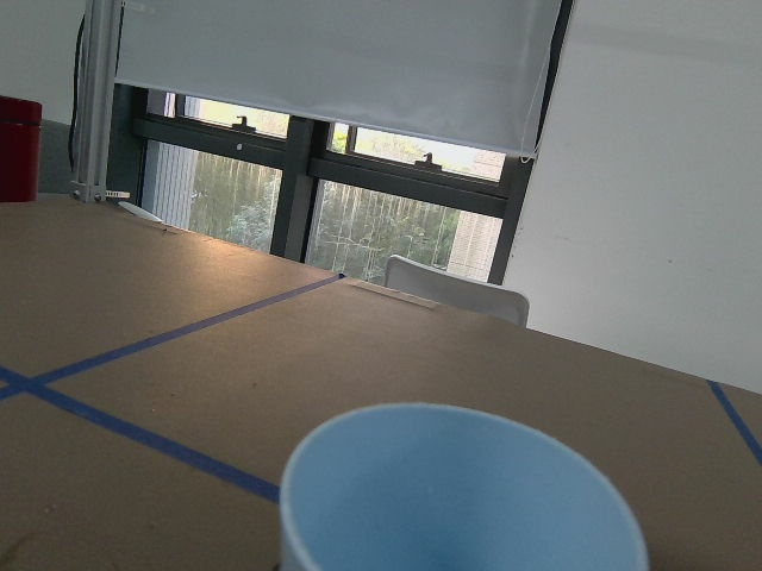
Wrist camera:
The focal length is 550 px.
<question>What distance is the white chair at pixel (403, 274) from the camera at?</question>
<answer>123cm</answer>
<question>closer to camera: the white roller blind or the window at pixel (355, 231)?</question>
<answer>the white roller blind</answer>
